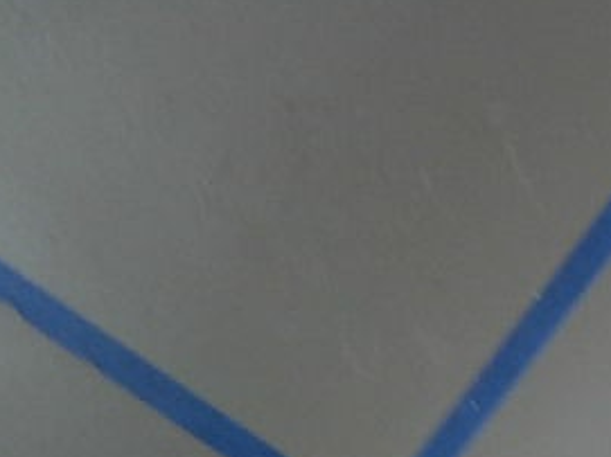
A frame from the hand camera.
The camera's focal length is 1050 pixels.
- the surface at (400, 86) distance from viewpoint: 10.9 inches
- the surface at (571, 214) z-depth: 10.8 inches
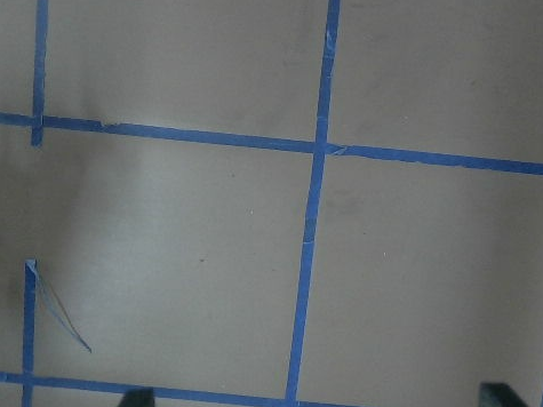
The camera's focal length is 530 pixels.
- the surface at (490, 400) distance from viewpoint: 5.3 inches
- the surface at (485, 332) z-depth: 19.0 inches
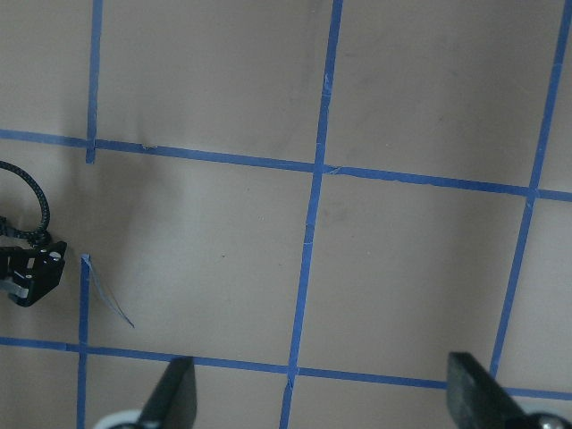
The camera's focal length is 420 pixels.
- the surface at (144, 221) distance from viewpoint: 18.1 inches
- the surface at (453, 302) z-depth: 18.8 inches
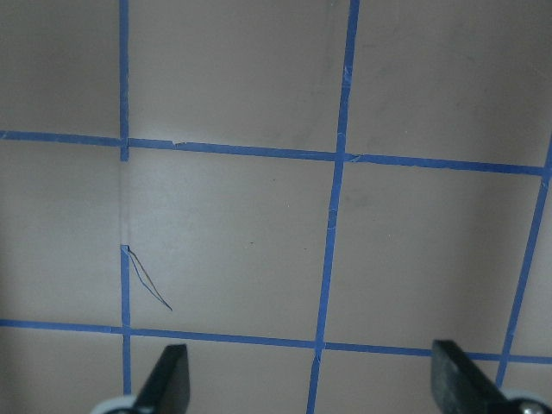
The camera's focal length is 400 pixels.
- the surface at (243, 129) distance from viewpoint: 17.7 inches
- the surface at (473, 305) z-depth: 19.5 inches
